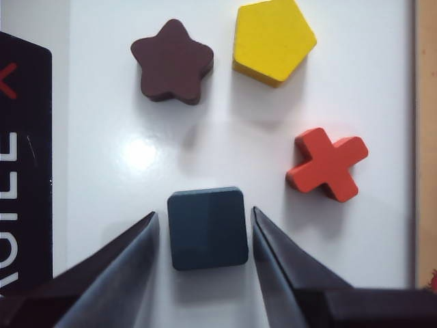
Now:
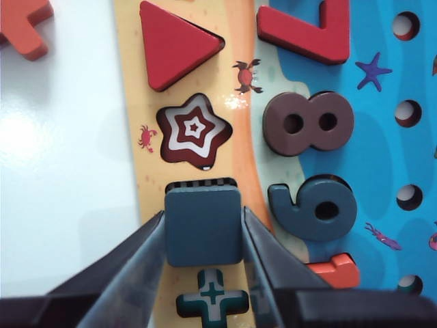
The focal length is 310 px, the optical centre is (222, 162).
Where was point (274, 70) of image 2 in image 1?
out of view
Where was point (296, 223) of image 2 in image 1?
out of view
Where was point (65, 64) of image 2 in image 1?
[363, 203]
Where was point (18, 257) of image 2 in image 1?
out of view
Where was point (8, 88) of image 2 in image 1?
[311, 223]
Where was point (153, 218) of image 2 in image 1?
on the gripper
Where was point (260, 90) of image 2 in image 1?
out of view
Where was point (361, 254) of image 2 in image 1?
out of view
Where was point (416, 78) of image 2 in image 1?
out of view
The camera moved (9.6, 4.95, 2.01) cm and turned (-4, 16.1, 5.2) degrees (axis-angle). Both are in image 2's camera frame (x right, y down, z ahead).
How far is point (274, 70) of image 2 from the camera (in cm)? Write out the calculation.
Same point in image 1: out of view, so can't triangulate
Estimated depth: about 14.2 cm
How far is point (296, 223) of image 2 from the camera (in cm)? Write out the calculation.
Same point in image 1: out of view, so can't triangulate
Estimated depth: about 14.3 cm
